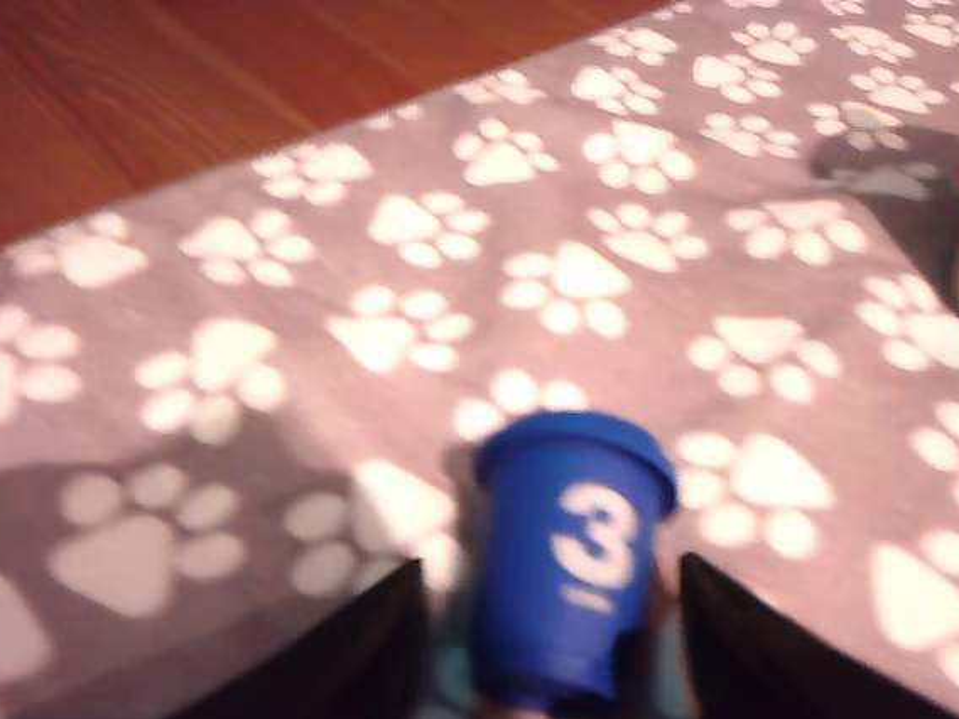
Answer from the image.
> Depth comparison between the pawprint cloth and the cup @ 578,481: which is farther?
That would be the pawprint cloth.
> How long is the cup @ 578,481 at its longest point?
It's 47 millimetres long.
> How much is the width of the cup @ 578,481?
Maybe 27 millimetres.
